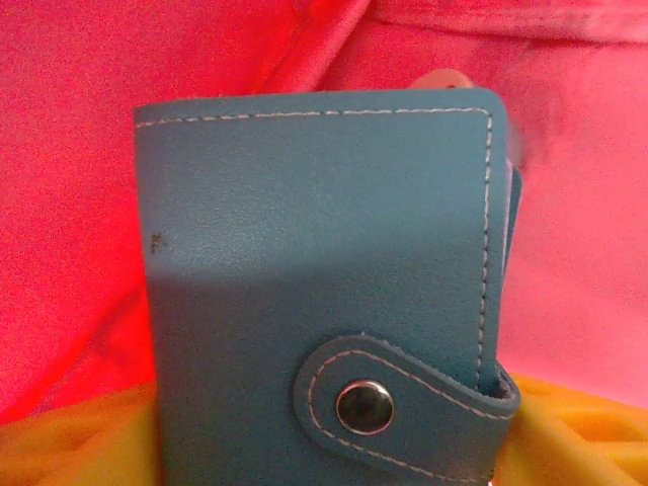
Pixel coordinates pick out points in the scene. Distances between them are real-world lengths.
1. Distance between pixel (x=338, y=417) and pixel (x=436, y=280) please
0.029 metres
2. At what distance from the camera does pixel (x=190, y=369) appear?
0.069 metres
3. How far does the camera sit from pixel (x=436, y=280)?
0.068 metres
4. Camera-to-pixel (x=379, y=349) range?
0.066 metres
